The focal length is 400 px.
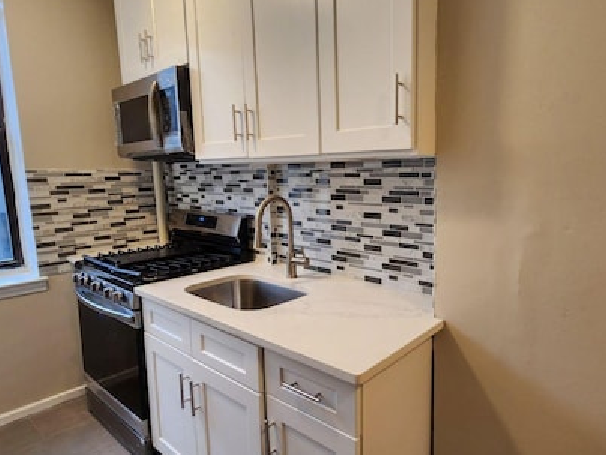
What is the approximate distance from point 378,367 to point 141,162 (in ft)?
7.45

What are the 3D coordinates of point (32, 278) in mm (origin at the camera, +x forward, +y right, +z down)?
(2396, -1474, 283)

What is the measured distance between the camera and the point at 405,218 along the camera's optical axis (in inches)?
59.0

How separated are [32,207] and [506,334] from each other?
2.44 m

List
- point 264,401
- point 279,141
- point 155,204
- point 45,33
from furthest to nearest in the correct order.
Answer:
point 155,204 → point 45,33 → point 279,141 → point 264,401

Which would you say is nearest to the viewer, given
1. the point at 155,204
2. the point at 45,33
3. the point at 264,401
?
the point at 264,401

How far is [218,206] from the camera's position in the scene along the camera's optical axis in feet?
8.00

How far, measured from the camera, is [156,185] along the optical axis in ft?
8.89

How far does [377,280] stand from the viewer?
5.37ft

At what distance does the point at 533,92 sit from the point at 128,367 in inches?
76.6

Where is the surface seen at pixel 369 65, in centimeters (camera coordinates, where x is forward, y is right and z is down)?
(114, 20, -47)

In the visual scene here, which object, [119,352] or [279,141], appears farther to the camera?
[119,352]

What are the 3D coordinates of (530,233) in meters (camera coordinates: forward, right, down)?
(0.97, 0.59, 0.02)

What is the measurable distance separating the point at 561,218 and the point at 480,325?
0.38m

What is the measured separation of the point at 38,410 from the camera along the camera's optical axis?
7.97ft

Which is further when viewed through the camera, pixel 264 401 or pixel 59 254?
pixel 59 254

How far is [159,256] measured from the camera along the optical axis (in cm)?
227

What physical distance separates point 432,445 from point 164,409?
112 centimetres

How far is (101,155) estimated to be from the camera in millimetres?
2577

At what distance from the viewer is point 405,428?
1.13 m

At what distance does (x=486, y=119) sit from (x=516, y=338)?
0.60 metres

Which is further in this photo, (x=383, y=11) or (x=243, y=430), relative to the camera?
(x=243, y=430)

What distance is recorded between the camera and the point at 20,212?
7.94 feet
